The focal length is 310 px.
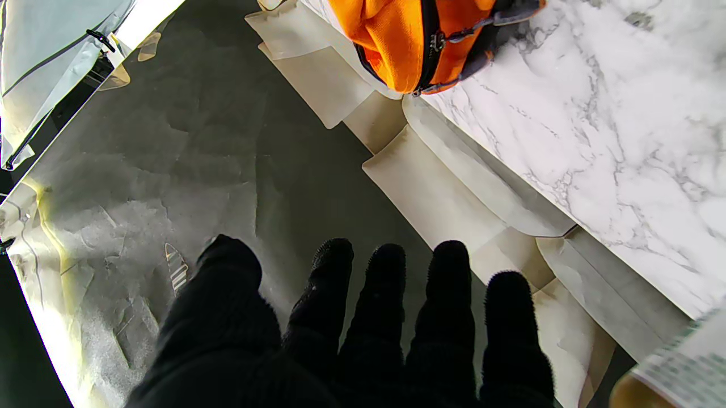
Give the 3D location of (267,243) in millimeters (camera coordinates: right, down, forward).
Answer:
(-202, 62, 703)

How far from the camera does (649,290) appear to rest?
514 millimetres

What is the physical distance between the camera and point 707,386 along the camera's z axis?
0.269ft

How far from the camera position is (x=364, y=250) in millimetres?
671

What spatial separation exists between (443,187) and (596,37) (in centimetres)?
49.4

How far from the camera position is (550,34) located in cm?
19.6

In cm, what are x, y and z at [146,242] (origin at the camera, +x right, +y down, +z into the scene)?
(-55.0, 6.8, 80.5)

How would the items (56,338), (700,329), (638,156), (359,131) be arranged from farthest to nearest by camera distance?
(56,338)
(359,131)
(638,156)
(700,329)

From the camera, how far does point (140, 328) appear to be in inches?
29.90

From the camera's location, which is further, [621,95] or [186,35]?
[186,35]

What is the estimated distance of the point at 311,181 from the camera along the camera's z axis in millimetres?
718

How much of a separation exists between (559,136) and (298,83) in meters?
0.663

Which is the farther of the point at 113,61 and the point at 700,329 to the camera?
the point at 113,61

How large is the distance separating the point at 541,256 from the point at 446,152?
27.5 cm

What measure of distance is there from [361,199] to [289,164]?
0.193 m

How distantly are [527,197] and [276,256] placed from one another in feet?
1.739

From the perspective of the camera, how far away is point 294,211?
706 millimetres

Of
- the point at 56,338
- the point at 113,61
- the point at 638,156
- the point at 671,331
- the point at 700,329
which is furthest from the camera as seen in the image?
the point at 113,61

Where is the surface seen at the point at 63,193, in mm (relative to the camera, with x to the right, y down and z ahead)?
(-904, -72, 943)

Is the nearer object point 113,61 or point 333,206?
point 333,206

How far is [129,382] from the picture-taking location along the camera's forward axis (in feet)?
2.415

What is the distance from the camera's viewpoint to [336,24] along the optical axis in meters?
0.541

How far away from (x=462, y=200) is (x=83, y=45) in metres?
1.600
